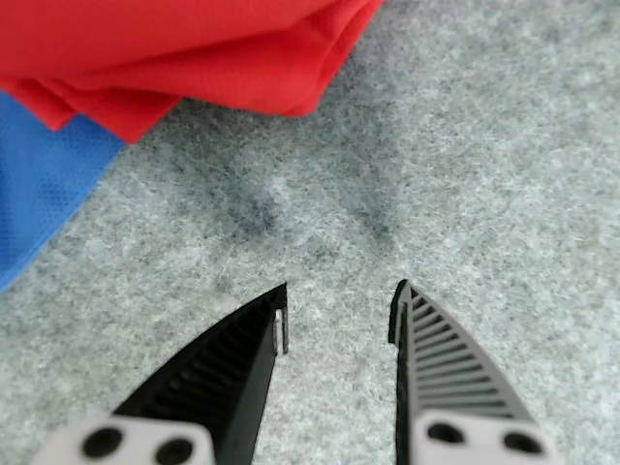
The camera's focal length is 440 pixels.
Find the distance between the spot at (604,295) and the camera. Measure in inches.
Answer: I'd estimate 5.5 inches.
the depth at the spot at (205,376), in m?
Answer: Roughly 0.091 metres from the viewpoint.
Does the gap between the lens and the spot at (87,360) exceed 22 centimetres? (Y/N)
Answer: N.
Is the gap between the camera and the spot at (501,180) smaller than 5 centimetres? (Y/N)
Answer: N.
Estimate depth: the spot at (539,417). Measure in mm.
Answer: 152 millimetres.
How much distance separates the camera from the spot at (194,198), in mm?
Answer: 121 millimetres, roughly.
